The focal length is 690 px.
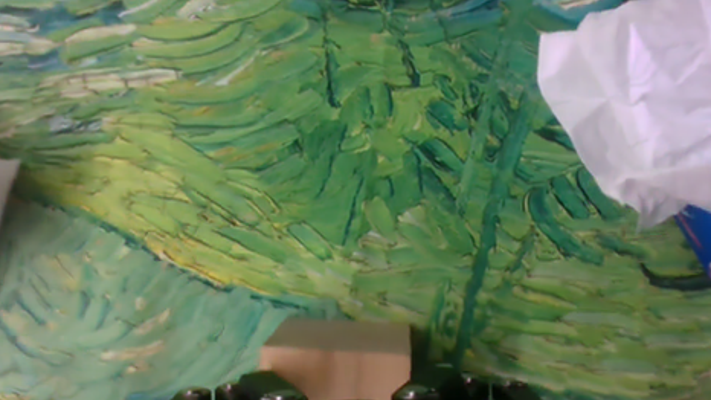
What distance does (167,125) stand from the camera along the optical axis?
309mm

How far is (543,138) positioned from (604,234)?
4.9cm

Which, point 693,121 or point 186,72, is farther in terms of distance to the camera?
point 186,72

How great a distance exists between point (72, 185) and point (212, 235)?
67 millimetres

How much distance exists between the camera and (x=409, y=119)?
30.4 centimetres

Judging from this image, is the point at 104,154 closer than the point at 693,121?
No

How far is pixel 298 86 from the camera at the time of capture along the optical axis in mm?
306

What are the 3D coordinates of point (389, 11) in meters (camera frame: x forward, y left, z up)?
(0.302, -0.015, 0.083)

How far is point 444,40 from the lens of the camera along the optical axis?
301 millimetres

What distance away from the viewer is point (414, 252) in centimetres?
30.5

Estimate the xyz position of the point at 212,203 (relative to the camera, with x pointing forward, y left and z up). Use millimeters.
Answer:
(309, 64, -2)

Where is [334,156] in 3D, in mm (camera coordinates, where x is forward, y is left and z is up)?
(305, 9, 19)

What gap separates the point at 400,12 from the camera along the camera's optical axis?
30.2cm

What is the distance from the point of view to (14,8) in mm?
311

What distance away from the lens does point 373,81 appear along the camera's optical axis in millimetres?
304

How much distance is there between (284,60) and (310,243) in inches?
3.24

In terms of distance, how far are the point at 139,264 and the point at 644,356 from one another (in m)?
0.224

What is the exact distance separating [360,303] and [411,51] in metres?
0.114

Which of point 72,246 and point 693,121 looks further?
point 72,246

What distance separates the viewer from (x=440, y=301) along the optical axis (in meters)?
0.304

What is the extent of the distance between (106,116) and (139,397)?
126mm
